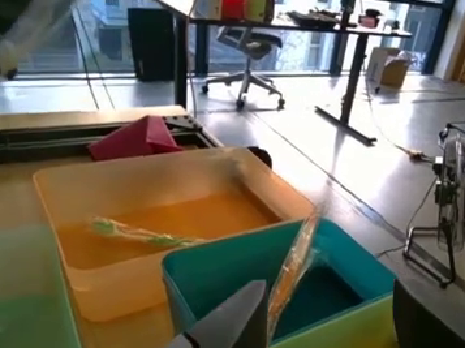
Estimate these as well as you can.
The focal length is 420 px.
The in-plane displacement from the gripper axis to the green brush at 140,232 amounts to 185 mm to the left and 120 mm down.
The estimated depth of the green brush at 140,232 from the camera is 465 mm.
